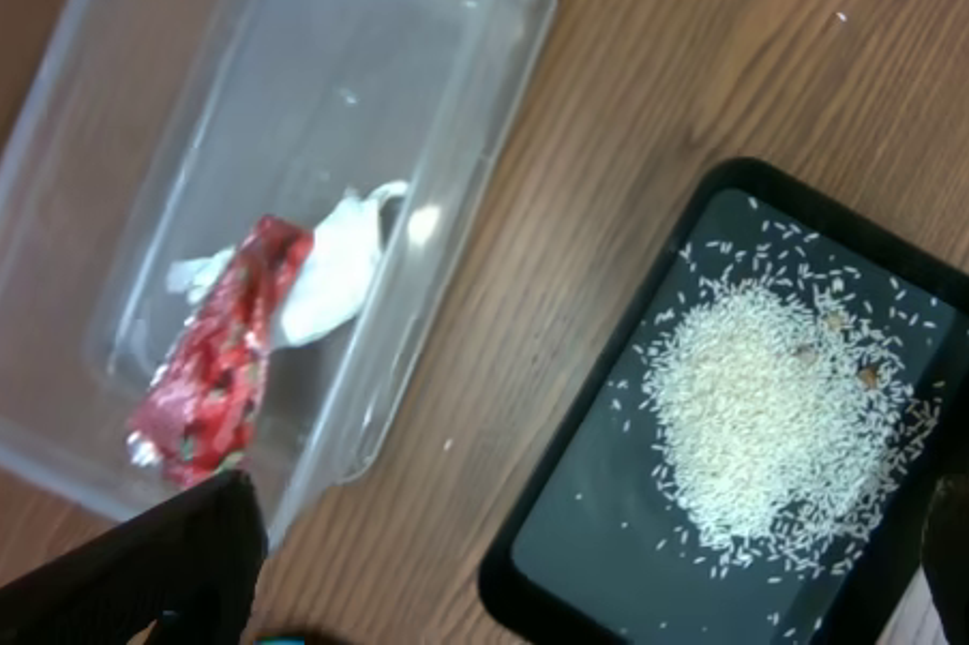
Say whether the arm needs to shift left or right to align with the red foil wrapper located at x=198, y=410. left
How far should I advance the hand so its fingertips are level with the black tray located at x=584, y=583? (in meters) 0.203
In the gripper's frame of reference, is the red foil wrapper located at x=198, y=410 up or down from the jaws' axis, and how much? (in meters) down 0.135
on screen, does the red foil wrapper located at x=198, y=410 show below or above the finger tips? above
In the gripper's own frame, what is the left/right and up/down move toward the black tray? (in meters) left 0.005 and down 0.254
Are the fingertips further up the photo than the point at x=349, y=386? no
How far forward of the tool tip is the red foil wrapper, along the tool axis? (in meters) 0.199
